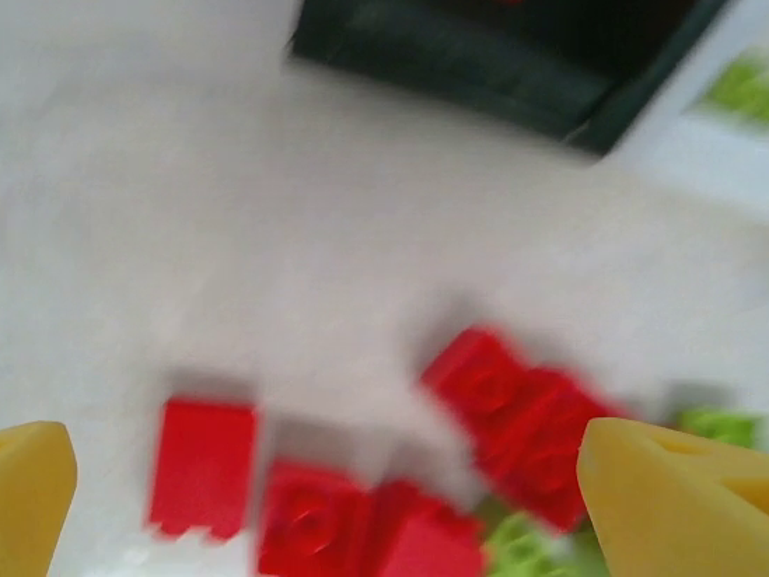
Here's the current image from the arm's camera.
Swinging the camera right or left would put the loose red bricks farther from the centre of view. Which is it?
right
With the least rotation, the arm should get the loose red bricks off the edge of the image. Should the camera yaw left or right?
right
